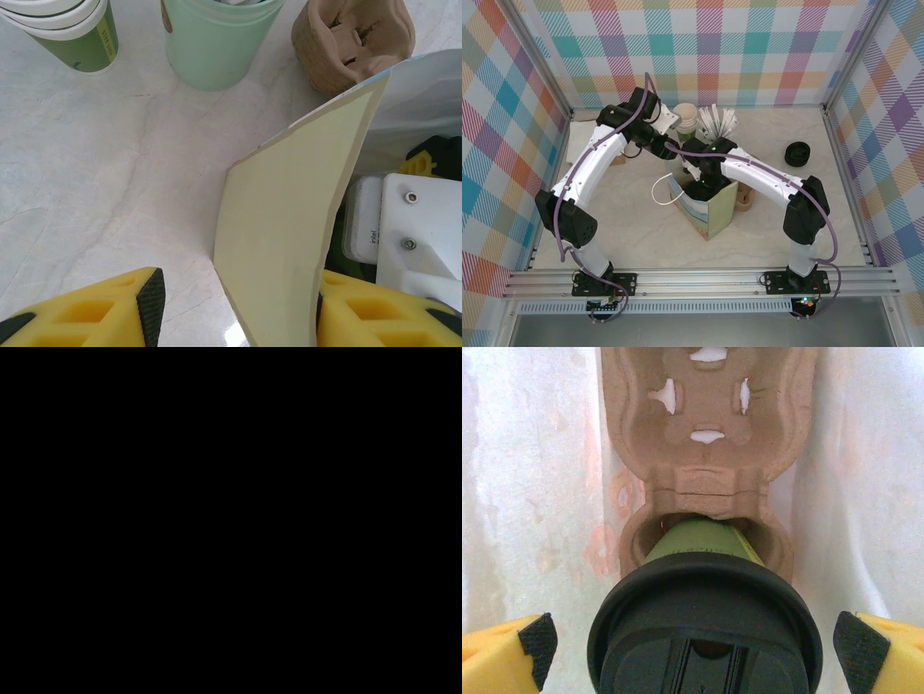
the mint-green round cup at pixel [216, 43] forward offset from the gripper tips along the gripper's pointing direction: 190 mm
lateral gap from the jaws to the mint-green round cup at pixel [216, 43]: Left: 9 mm
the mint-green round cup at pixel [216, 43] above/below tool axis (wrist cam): Up: 67 mm
